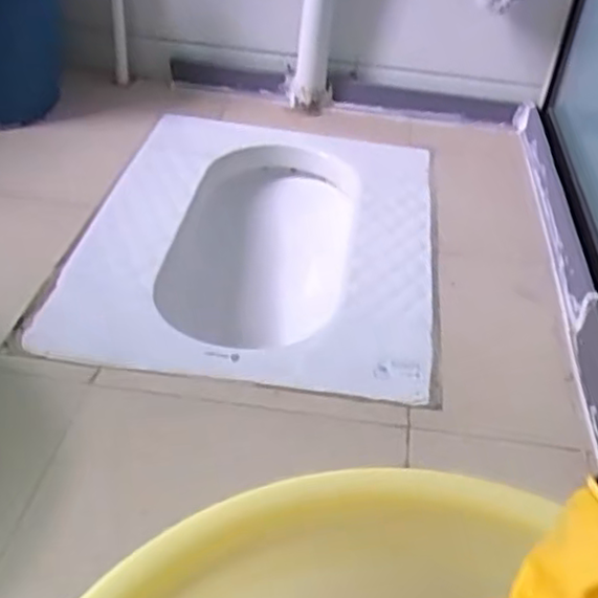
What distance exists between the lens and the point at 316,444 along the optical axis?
675 mm

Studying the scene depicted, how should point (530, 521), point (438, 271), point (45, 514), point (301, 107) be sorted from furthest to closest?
point (301, 107) > point (438, 271) > point (45, 514) > point (530, 521)

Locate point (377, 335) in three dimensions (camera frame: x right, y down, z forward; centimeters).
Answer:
(8.3, 3.8, 77.5)

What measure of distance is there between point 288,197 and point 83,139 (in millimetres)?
332

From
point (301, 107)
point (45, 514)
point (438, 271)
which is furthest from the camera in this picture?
point (301, 107)

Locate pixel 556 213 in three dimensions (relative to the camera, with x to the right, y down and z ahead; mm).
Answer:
(338, -113, 959)

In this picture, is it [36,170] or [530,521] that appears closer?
[530,521]

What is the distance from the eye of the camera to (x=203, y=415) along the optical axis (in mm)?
683

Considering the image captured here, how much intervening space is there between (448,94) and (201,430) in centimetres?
77.4

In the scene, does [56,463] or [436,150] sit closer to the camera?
[56,463]

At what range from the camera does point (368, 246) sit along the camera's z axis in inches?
34.55

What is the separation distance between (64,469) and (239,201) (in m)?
0.533

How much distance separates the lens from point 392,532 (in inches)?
16.82

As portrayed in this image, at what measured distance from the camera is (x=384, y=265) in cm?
88.5

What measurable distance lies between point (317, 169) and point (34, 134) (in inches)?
16.90

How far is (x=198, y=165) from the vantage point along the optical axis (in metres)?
1.039

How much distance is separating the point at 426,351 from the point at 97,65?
88.3 cm

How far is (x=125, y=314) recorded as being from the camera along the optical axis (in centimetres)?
79.6

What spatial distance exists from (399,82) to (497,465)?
753mm

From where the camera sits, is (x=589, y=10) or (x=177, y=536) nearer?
(x=177, y=536)

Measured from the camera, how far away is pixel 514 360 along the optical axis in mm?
759

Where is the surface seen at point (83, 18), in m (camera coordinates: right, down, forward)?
(-0.348, -0.453, 1.202)

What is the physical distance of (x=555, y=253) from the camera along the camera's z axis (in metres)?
0.905
